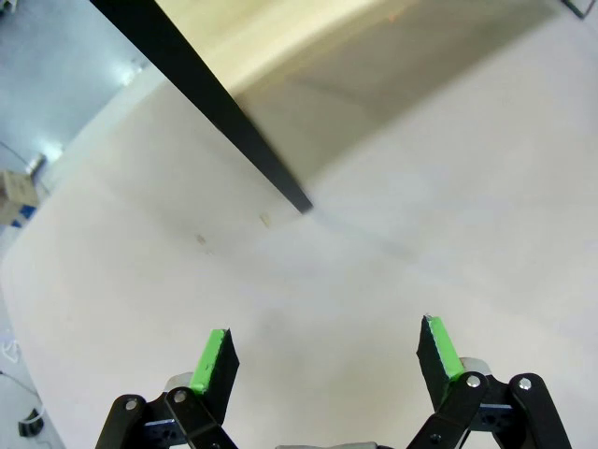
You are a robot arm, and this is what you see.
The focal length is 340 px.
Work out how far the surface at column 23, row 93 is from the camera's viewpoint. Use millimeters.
The camera is 1061 millimeters from the surface at column 23, row 93.
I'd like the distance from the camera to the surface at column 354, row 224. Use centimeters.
Approximately 25.8 centimeters.
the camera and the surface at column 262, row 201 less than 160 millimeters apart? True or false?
False.
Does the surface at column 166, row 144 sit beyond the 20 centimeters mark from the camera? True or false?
True.
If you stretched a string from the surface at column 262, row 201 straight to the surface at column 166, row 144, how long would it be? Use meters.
I'd say 0.117 meters.
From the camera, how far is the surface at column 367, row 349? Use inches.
Estimated at 9.5 inches.
